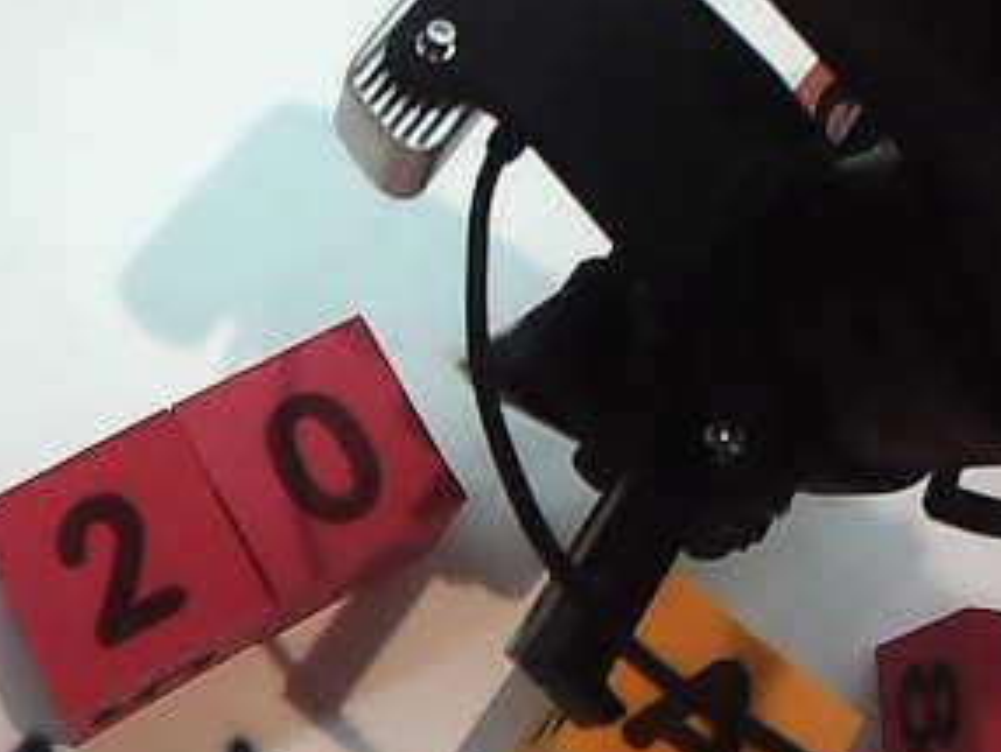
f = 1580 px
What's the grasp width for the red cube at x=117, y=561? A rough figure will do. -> 5 centimeters
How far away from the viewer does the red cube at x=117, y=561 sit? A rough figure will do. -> 35 centimeters
